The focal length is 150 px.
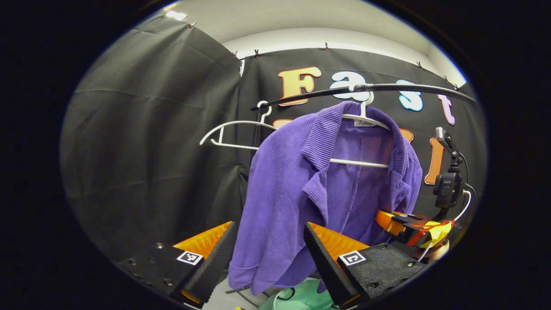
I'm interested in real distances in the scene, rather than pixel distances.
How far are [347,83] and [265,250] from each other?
0.88m

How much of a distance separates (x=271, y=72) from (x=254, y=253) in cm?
106.6

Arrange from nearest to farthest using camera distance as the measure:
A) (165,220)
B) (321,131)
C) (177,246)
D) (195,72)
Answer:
(177,246) → (321,131) → (165,220) → (195,72)

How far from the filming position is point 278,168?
232mm

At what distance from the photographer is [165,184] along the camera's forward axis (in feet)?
1.59

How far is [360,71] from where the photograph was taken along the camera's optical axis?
58.7 cm

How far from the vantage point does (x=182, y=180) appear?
22.72 inches

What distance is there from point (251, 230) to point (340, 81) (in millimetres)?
856

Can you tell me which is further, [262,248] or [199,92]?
[199,92]

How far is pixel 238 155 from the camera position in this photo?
942 millimetres

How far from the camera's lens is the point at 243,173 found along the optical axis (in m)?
0.94

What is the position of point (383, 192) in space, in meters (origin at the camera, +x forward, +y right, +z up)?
(0.217, 0.218, -0.083)

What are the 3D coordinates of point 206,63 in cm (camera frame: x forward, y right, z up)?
(63.2, -41.7, 64.0)

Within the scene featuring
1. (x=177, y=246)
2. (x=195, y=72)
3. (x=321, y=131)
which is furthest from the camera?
(x=195, y=72)

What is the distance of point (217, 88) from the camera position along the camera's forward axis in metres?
0.76

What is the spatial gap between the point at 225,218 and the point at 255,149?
65.5 cm

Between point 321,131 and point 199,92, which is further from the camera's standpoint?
point 199,92

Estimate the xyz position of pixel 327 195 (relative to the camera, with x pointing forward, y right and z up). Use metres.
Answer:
(0.245, 0.097, -0.085)

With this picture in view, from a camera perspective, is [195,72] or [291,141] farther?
[195,72]

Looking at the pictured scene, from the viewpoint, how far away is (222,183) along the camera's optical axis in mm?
820

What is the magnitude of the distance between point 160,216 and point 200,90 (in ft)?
2.50

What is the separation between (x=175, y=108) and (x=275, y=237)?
698 millimetres

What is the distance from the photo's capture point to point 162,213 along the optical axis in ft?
1.47
